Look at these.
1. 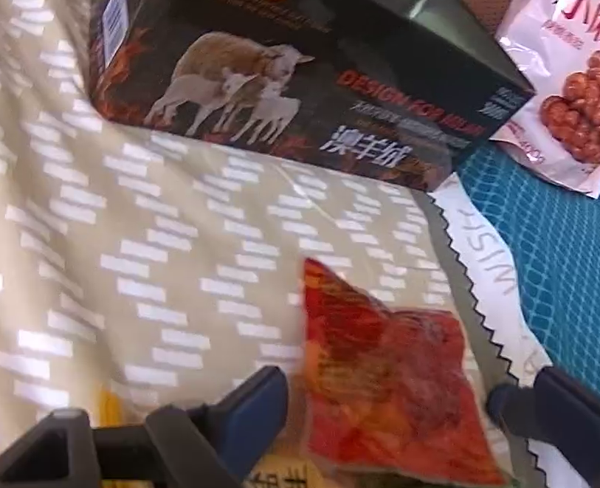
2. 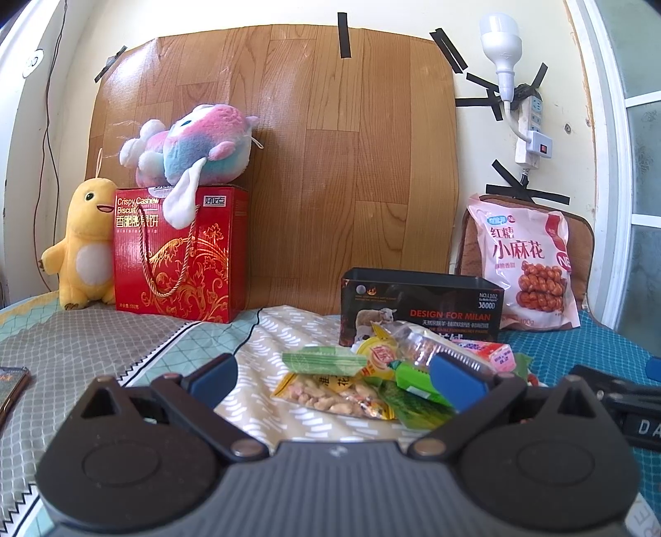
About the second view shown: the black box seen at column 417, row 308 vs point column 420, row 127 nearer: the black box seen at column 417, row 308
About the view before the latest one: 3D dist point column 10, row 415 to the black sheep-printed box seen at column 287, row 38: 15.0cm
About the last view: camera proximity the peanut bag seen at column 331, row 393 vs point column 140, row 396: point column 140, row 396
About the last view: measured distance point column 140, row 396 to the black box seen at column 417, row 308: 31.6cm
